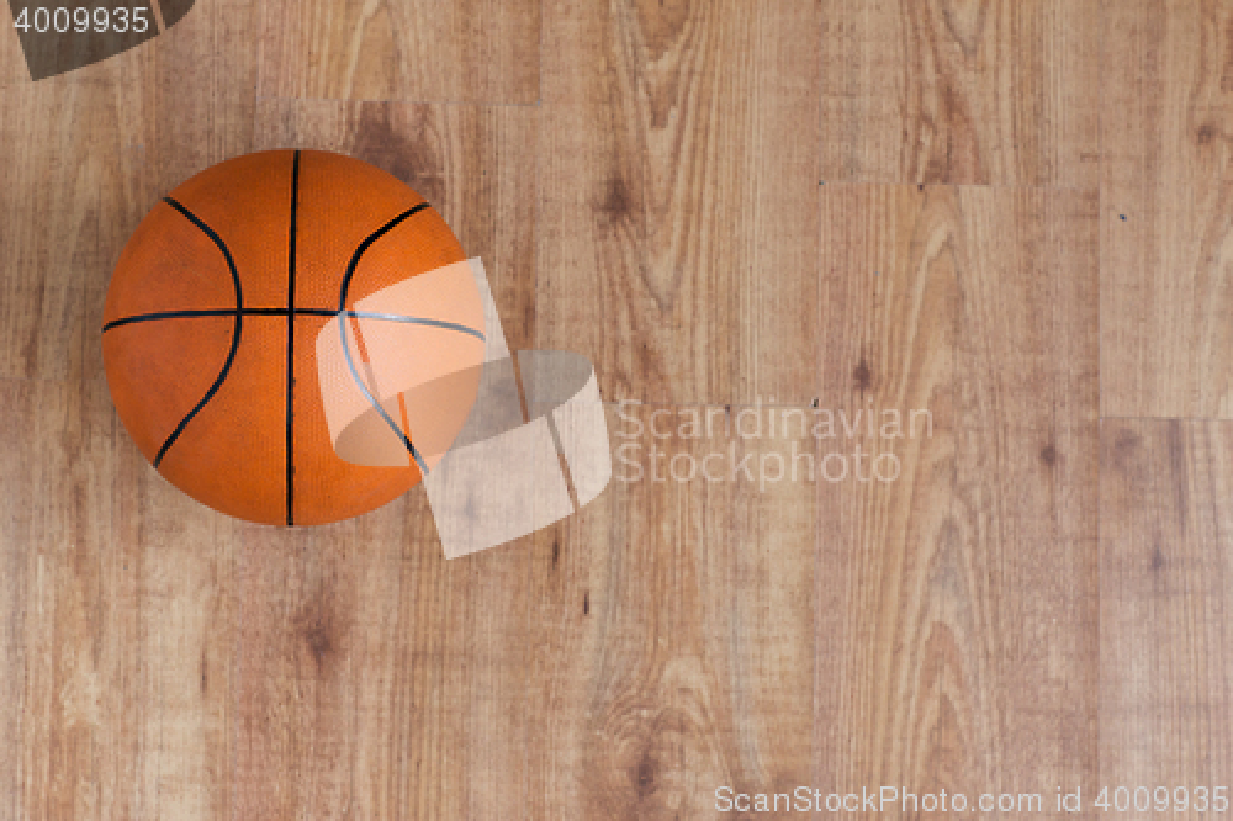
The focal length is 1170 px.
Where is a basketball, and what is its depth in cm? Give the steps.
Location: (267, 334)
Edge pixels: (213, 506), (346, 156)
Apparent size = √((346 - 213)² + (506 - 156)²) = 374 px
Actual size ≈ 23.8 cm
Depth = focal length · actual size / apparent size = 1170 · 23.8 / 374 = 74.5 cm
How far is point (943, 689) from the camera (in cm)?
89.1
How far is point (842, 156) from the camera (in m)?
0.91
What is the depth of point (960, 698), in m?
0.89
